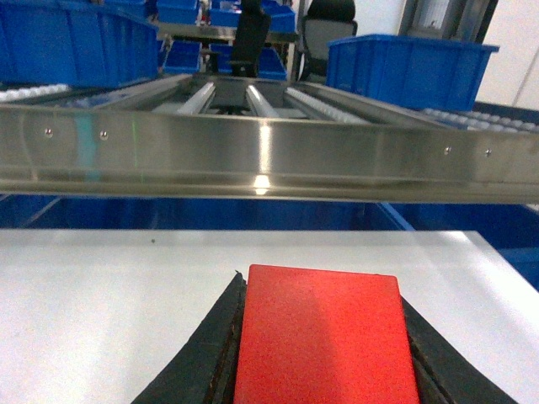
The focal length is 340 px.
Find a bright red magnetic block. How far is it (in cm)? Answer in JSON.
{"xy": [324, 338], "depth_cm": 7.1}
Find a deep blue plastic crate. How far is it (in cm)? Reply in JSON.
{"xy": [408, 71], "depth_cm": 88.6}
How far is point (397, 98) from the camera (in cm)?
91.3
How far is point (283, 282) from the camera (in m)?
0.080
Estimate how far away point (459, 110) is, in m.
0.939
